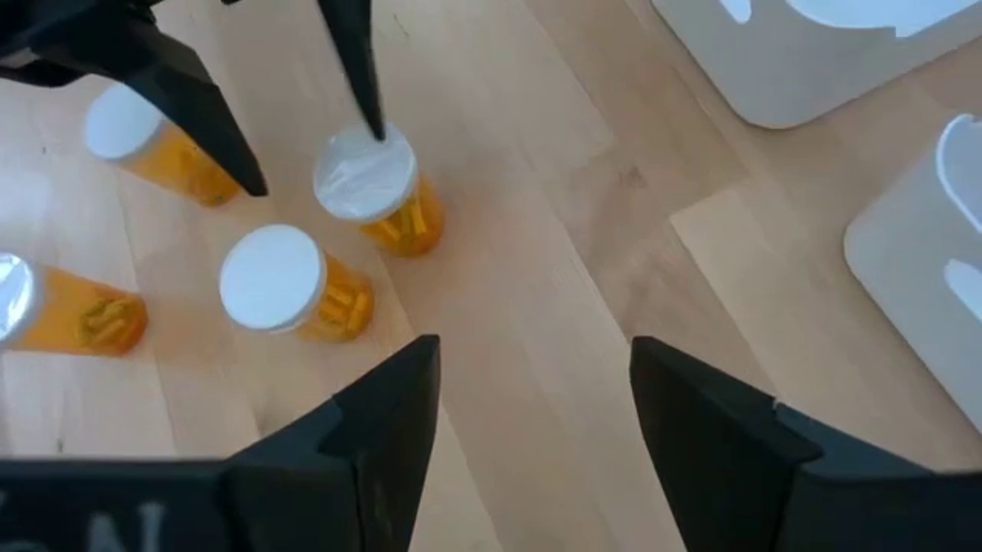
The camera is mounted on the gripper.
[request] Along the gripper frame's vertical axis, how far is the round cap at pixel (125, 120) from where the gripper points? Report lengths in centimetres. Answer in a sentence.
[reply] The up/down move of the end effector in its own frame that lines it up with the round cap at pixel (125, 120) is 4.2 centimetres up.
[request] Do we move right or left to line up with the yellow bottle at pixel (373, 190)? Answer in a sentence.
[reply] Relative to my fingers, the yellow bottle at pixel (373, 190) is on my left.
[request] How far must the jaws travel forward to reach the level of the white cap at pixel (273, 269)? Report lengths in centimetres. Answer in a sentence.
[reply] The approach depth from the fingertips to the white cap at pixel (273, 269) is about 10.3 centimetres.
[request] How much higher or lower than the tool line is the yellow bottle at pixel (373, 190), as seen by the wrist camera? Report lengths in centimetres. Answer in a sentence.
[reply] Seen from the wrist camera, the yellow bottle at pixel (373, 190) sits off the gripper axis vertically, at 1.6 centimetres up.
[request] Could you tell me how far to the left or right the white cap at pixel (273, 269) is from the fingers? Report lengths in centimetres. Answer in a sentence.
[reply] Seen from the wrist camera, the white cap at pixel (273, 269) is offset from the fingertips by 10.3 centimetres to the left.
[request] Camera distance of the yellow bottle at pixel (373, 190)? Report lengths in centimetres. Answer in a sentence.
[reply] The distance between the lens and the yellow bottle at pixel (373, 190) is 20.8 centimetres.
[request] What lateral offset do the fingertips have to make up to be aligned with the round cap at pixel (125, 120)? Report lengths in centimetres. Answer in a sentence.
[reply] Laterally, the round cap at pixel (125, 120) lies away from the gripper tips by 19.7 centimetres to the left.
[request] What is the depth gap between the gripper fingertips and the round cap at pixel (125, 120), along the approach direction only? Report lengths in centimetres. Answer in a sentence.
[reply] Looking down the gripper's axis, the fingertips are behind the round cap at pixel (125, 120) by 16.7 centimetres.
